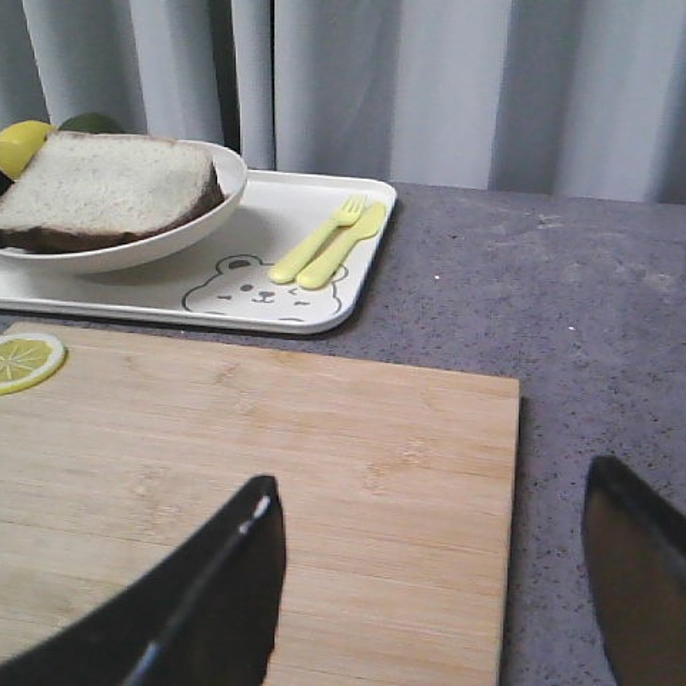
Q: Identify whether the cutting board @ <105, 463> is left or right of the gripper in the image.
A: Left.
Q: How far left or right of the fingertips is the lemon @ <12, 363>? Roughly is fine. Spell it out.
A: Twenty-five centimetres to the left.
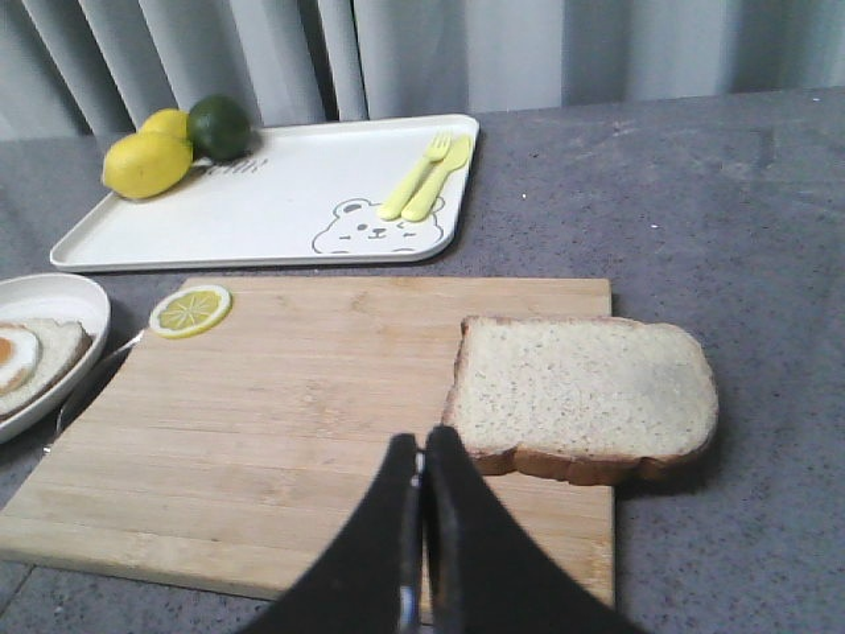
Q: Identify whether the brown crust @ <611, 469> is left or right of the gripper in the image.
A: Right.
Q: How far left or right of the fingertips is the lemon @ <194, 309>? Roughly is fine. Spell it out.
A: Seventeen centimetres to the left.
